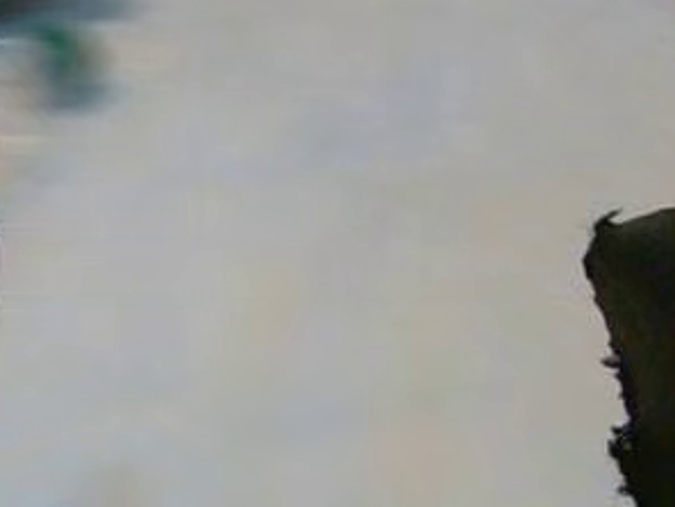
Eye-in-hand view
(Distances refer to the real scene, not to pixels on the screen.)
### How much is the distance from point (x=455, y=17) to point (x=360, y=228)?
~13.4 cm

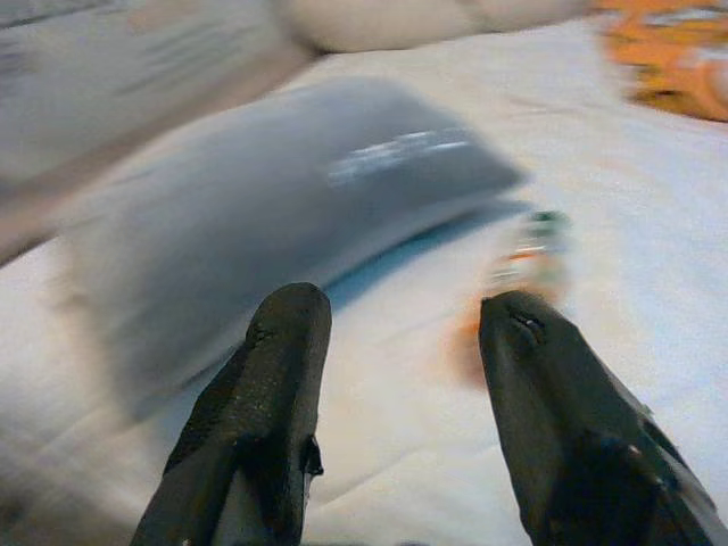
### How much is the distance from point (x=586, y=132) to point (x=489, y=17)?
~58.8 cm

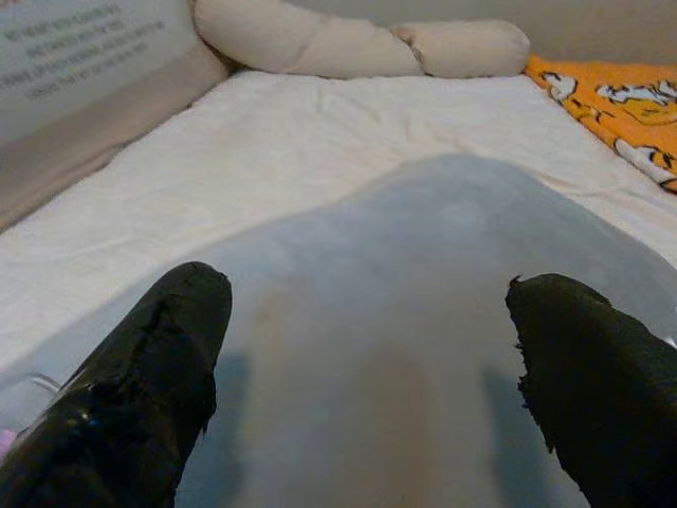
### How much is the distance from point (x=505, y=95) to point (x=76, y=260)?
~75.6 cm

